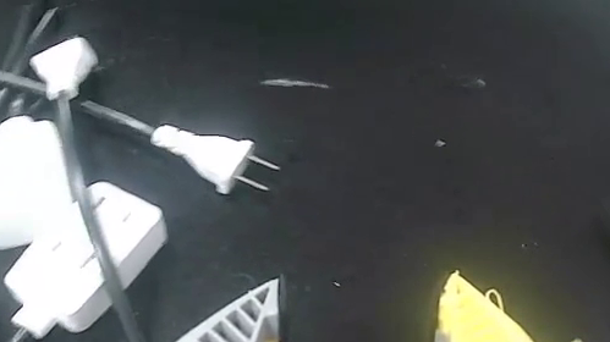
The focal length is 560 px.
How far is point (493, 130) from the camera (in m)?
0.29
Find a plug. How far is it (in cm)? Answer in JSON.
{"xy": [64, 65], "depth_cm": 24.6}
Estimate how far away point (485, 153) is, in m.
0.28
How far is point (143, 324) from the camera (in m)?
0.19
